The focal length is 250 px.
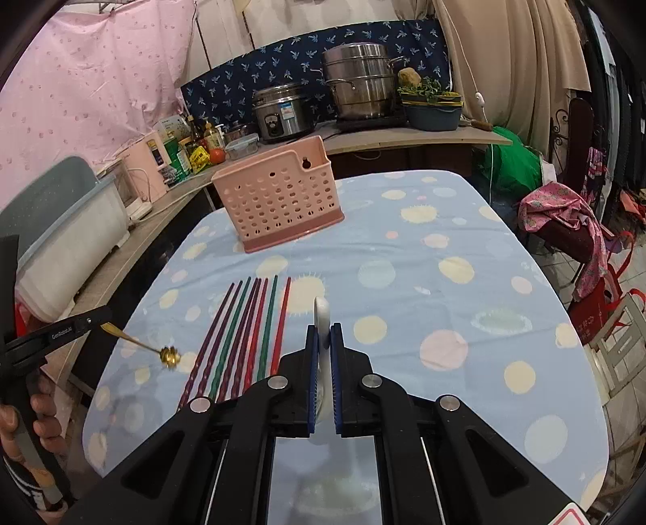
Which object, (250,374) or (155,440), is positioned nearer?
(155,440)

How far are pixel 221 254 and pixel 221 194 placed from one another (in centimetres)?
13.0

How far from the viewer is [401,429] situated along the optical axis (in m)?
0.05

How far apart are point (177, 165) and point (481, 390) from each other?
1122mm

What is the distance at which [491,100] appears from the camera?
0.81 m

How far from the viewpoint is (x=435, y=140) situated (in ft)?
2.17

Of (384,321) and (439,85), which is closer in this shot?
(384,321)

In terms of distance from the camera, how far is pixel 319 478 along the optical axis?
0.15m

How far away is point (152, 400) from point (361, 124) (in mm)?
1001

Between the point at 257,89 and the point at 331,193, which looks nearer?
the point at 331,193

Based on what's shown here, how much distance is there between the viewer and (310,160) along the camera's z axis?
38.3 centimetres

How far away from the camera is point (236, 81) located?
3.236 feet

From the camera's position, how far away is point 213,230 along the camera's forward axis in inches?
21.32

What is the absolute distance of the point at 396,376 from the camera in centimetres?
20.8

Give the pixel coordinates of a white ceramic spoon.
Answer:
[321,319]

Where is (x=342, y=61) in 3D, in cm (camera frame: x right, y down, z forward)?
(6.5, -76.2, 67.1)

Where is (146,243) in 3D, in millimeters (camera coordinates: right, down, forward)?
(-409, -64, 465)

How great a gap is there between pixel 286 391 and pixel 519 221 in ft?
3.54
